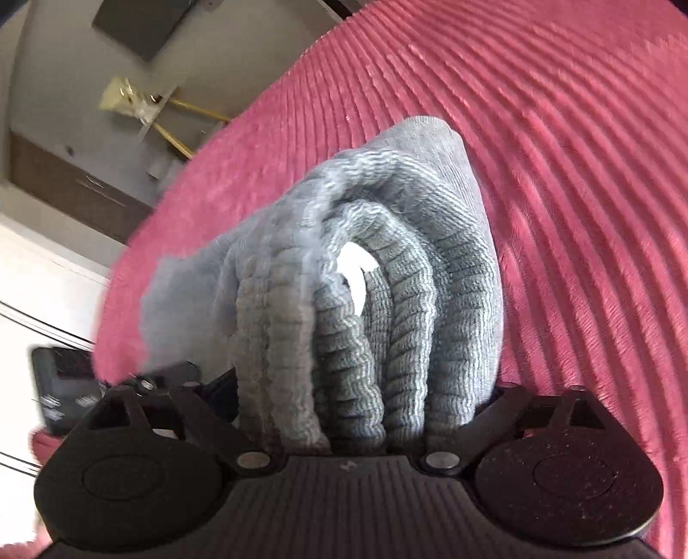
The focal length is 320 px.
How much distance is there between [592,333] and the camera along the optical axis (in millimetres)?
98

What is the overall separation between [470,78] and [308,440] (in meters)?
0.236

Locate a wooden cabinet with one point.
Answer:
(73, 189)

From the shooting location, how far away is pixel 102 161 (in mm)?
2065

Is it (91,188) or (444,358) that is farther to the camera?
(91,188)

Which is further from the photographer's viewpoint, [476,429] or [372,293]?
[372,293]

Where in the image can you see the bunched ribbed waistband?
(366, 336)

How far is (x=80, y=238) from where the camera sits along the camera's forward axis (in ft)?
8.266

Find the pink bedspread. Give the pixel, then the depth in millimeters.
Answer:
(581, 194), 115 millimeters

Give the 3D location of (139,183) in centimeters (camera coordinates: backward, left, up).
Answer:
(-233.8, 183.9, 97.0)

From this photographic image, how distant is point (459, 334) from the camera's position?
0.286 ft

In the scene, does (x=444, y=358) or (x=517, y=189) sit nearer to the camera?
(x=444, y=358)

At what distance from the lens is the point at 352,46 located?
319mm

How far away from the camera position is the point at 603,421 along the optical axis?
0.204 feet

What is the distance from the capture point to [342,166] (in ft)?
0.274

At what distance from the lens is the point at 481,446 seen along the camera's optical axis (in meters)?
0.062

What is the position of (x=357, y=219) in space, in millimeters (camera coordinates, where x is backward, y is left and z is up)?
(-88, -3, 20)

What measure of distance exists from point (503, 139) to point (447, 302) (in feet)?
0.390

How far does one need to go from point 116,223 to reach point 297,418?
3502mm

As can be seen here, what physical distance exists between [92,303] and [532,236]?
2255 mm
